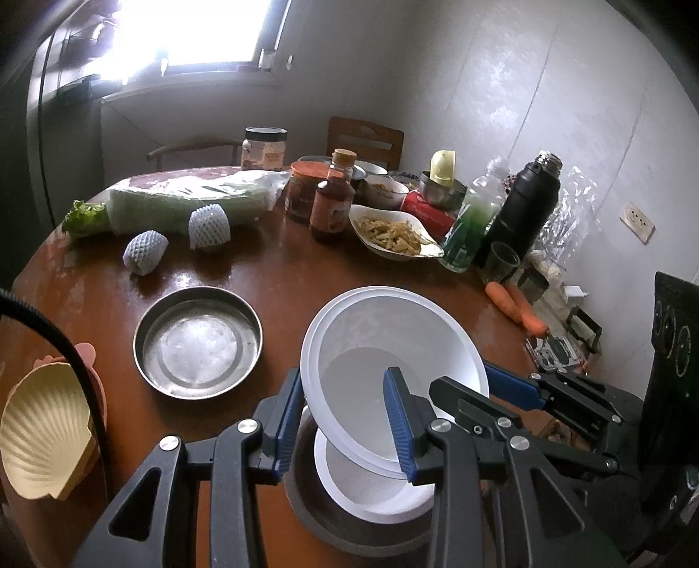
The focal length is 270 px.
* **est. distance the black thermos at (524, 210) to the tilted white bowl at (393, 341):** 44.0 cm
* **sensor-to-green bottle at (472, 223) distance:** 41.3 cm
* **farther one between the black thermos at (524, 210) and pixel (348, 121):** pixel (348, 121)
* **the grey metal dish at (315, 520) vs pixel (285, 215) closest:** the grey metal dish at (315, 520)
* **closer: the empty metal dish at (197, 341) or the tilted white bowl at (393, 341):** the tilted white bowl
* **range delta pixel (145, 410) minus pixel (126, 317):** -5.7 cm
